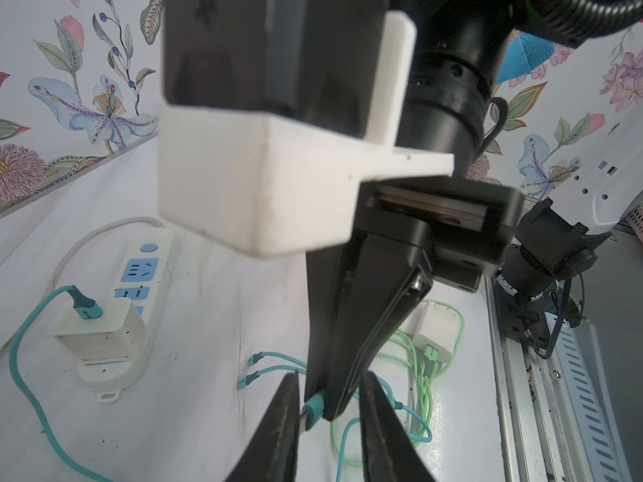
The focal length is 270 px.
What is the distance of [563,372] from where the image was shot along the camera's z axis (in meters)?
0.352

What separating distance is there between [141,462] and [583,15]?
0.400 meters

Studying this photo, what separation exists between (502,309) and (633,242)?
1.477 ft

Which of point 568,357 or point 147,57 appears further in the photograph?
point 147,57

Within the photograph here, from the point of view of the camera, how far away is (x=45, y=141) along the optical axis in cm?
45.6

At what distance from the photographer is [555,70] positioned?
0.483 m

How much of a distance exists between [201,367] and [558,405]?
1.390 feet

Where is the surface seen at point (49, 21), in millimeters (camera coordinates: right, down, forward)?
(-407, -307, 412)

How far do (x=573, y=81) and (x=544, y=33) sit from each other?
22.00 inches

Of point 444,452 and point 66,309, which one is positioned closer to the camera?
point 66,309

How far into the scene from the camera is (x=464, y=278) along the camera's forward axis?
0.401 feet

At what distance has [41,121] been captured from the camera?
1.455 feet

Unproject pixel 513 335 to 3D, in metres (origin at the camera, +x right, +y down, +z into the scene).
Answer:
(0.270, 0.124, 0.373)

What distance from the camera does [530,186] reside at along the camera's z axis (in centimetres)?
62.6

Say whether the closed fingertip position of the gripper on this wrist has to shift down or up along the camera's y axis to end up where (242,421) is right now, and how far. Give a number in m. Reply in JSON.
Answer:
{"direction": "down", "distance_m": 0.119}

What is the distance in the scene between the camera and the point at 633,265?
511 millimetres

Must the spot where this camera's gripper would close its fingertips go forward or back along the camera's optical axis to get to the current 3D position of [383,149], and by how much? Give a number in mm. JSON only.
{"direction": "back", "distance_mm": 37}

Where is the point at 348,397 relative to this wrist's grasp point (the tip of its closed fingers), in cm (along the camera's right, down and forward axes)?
(0.7, 1.0, 1.3)

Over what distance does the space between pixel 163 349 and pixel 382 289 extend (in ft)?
1.014

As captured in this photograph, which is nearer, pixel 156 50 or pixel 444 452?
pixel 444 452

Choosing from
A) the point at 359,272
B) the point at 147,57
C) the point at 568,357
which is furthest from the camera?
the point at 147,57

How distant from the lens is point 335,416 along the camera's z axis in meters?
0.110

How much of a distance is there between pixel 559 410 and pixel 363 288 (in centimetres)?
39.1

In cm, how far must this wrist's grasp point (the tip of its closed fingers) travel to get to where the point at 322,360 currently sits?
1.5

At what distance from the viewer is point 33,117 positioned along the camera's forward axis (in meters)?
0.433

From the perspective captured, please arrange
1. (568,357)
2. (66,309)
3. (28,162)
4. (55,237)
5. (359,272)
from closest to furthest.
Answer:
(359,272)
(66,309)
(568,357)
(55,237)
(28,162)

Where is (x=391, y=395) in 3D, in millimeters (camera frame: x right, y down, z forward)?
(79, 163, 308)
